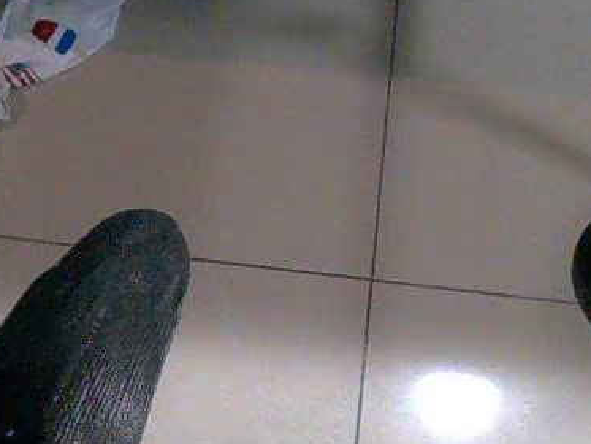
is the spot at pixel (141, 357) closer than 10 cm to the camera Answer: yes
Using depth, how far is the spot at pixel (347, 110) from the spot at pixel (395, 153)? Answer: ~8.0 cm
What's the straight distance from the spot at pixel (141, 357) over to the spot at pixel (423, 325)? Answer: ~61.2 cm
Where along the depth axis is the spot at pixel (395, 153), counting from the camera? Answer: ~74.3 cm
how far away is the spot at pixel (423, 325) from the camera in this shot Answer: ~67.0 cm
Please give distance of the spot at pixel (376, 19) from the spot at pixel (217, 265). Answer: ~37.3 cm
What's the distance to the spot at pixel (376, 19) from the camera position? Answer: ~81.2 cm
